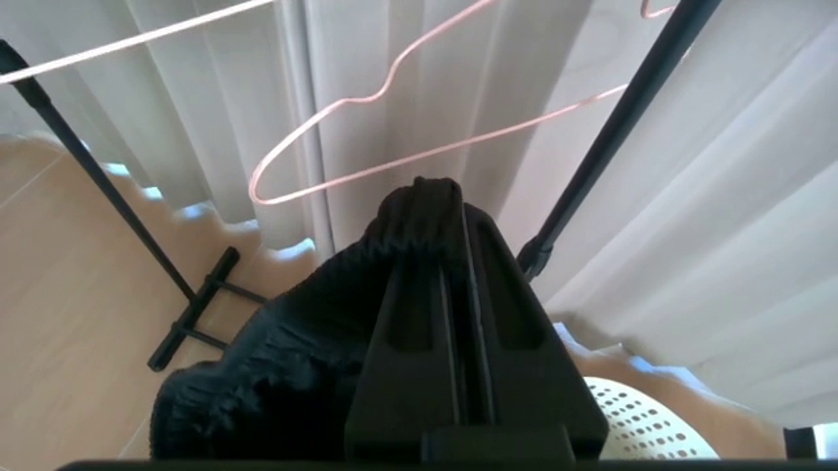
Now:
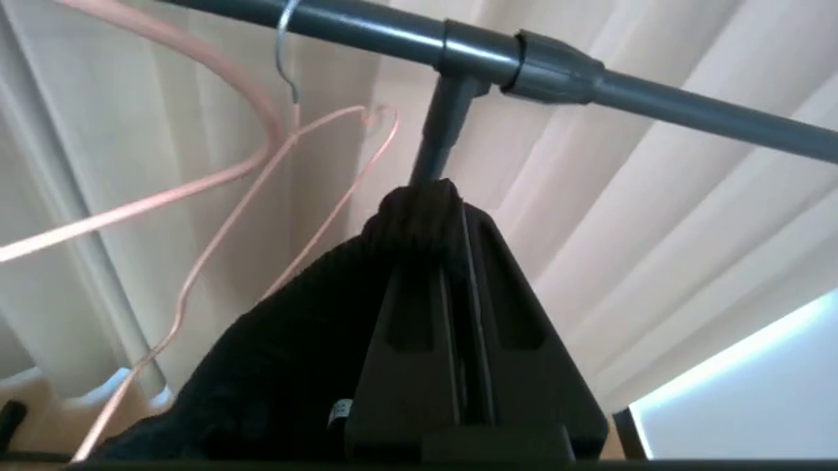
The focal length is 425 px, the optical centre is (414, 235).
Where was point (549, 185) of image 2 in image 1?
[807, 104]
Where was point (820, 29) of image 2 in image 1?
out of view
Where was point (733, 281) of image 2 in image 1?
out of view
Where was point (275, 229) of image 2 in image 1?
[465, 125]
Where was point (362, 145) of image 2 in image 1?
[577, 37]
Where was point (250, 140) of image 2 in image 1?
[464, 24]
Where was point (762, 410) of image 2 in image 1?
out of view
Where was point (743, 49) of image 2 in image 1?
out of view
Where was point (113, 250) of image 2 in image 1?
[324, 126]
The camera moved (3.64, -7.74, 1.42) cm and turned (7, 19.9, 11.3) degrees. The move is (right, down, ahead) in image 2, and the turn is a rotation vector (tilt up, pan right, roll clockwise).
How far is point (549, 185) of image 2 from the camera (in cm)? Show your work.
Match in image 1: (807, 104)
Lens distortion: too large to triangulate
Depth by eye ≈ 59.4 cm
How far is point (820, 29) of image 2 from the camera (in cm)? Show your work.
Match in image 1: out of view, so can't triangulate
Depth by eye ≈ 42.9 cm
